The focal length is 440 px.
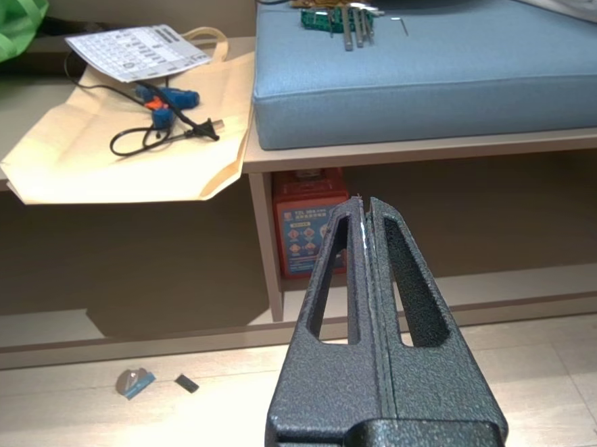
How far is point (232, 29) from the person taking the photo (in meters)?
0.962

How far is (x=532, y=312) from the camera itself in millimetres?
848

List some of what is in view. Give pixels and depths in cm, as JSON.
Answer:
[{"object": "shoe shelf", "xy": [535, 280], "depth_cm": 84.9}]

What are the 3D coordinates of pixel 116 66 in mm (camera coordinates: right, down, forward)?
(-302, -263, 757)

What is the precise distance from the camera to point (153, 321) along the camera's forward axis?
2.767 feet

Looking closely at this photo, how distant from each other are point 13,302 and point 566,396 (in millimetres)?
1061

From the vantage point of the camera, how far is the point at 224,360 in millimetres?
845

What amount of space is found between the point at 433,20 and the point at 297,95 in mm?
294

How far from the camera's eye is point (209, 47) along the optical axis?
0.908m

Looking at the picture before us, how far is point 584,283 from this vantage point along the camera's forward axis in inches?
32.86

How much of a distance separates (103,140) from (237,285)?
1.258 ft

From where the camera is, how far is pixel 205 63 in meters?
0.840

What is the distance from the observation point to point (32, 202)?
21.28 inches

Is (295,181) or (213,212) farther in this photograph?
(213,212)

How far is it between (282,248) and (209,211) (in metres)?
0.301

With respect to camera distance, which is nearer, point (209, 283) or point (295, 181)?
point (295, 181)

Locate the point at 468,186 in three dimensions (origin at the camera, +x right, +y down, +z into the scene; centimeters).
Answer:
(42.8, -9.5, 108.2)

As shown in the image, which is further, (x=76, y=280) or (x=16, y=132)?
(x=76, y=280)
